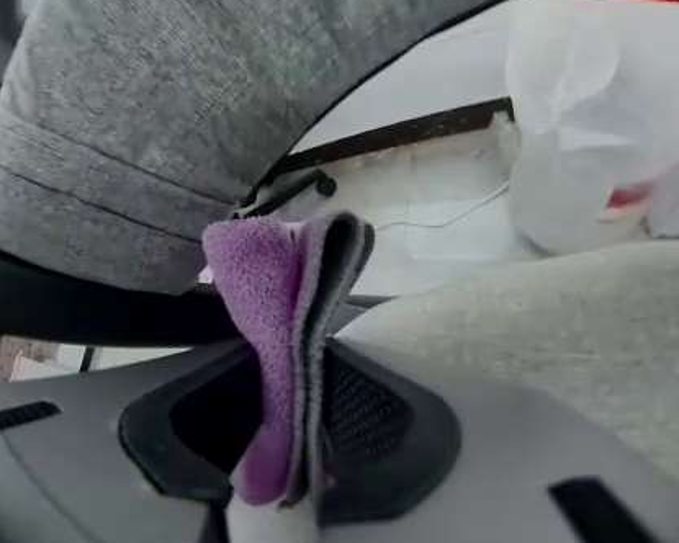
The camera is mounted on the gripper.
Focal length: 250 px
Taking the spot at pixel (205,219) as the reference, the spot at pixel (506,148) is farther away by 36.2 cm.
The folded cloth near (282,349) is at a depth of 9.4 cm.
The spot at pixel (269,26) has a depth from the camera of 5.8 cm.
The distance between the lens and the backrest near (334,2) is 5.7 cm.
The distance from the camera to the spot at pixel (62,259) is 6.3 cm.
